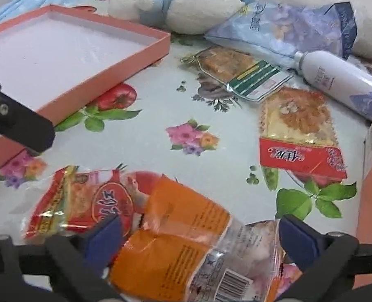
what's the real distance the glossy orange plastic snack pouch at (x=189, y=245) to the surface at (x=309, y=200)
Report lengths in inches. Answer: 5.5
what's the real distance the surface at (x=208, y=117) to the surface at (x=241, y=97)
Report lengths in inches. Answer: 2.3
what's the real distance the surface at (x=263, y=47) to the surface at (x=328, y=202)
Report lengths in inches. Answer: 11.1
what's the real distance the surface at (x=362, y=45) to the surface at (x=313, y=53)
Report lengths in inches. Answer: 8.3
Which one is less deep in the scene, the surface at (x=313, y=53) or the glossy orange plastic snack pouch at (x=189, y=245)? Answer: glossy orange plastic snack pouch at (x=189, y=245)
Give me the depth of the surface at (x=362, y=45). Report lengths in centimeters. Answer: 52.1
